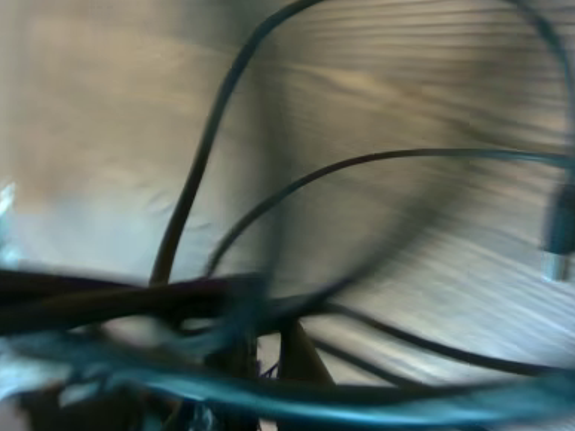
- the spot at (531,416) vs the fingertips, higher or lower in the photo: lower
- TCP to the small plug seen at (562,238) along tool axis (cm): 14.4
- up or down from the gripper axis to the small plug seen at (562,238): down
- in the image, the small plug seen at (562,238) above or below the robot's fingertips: above
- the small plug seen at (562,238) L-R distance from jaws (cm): right 15.1
